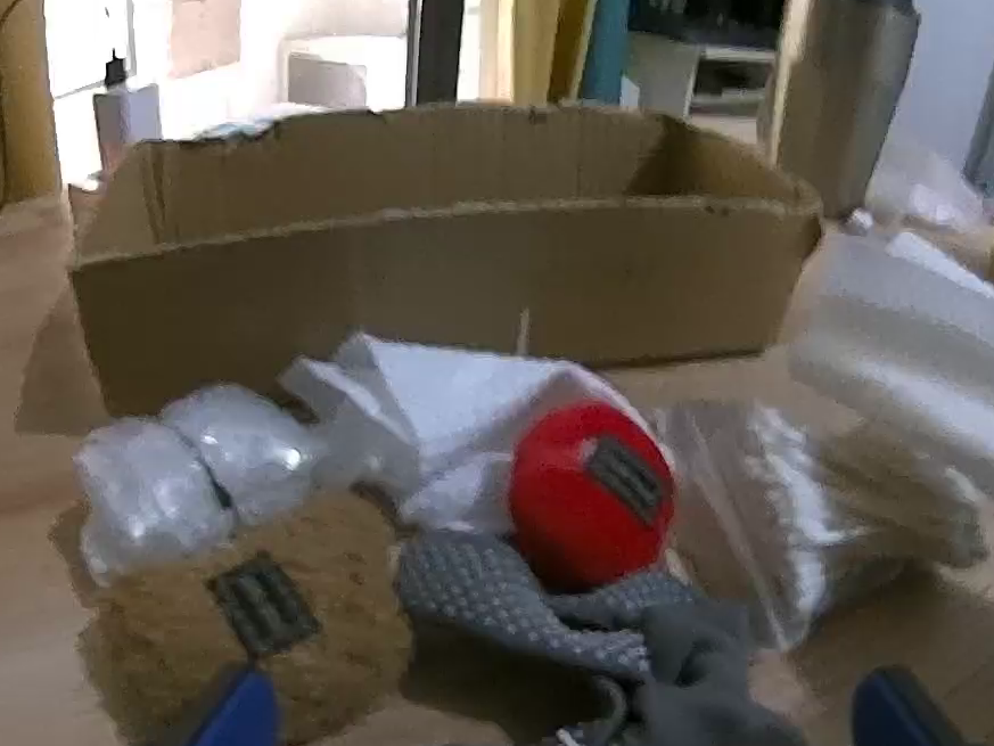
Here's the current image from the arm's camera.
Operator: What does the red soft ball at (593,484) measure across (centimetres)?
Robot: Something like 4 centimetres.
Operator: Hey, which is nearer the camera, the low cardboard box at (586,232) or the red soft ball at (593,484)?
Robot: The red soft ball, I think.
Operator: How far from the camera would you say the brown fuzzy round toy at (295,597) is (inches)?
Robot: The brown fuzzy round toy at (295,597) sits about 5 inches away.
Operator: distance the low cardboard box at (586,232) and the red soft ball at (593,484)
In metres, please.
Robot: Around 0.08 metres, point to point.
